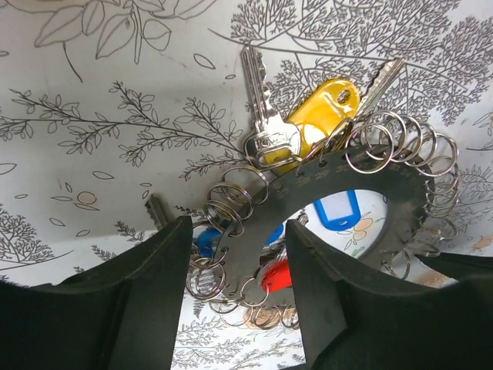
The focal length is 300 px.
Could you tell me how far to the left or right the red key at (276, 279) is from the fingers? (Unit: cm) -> Around 2.3 cm right.
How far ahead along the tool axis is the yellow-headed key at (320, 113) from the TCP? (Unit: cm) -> Looks like 2.7 cm.
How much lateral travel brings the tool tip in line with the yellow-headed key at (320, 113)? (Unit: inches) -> 1.4 in right, roughly.
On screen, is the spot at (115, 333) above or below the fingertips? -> The spot at (115, 333) appears below the fingertips in the photo.
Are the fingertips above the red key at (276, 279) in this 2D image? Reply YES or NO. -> YES.
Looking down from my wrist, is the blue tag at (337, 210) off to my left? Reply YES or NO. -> NO
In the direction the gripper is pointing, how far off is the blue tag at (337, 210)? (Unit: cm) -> Roughly 2.0 cm.
